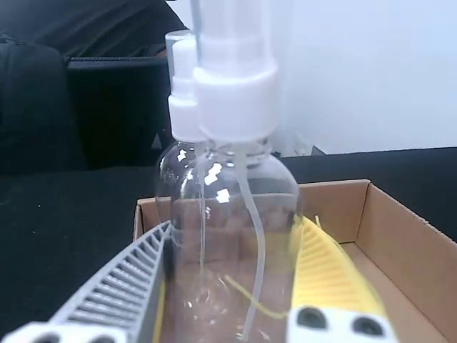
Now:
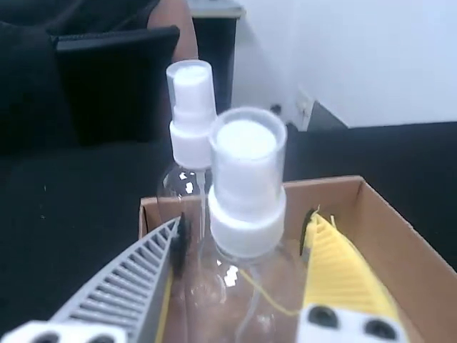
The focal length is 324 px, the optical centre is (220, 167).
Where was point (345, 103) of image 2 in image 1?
[343, 146]
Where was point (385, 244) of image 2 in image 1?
[399, 244]
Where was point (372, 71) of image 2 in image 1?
[367, 113]
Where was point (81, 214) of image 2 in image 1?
[76, 228]
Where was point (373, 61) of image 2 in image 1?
[368, 104]
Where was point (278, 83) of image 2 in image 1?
[277, 130]
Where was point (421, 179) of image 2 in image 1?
[428, 196]
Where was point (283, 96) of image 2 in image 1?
[282, 143]
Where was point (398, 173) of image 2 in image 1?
[404, 191]
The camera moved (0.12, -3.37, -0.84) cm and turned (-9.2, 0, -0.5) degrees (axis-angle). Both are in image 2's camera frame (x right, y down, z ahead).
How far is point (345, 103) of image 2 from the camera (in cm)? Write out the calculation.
Same point in image 1: (343, 146)
Lens distortion: small
With the camera's turn undone = (343, 146) rotated by (9.2, 0, 0.5) degrees = (346, 94)
Parallax in y = 94 − 103 = -9 px, too small to triangulate
Estimated depth ≈ 117.4 cm
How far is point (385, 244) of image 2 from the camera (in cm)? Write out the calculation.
Same point in image 1: (399, 244)
Lens distortion: small
With the camera's turn undone = (399, 244) rotated by (9.2, 0, 0.5) degrees = (394, 192)
Parallax in y = 192 − 244 = -52 px
Pixels from centre = 192 − 167 = 25 px
Depth = (focal length × move down − pixels from centre × move ahead) / parallax = (324 × (-3.37) − 25 × (-0.84)) / (-52) = (-1091.88 − (-21)) / (-52) = -1070.88 / (-52) = 20.6 cm
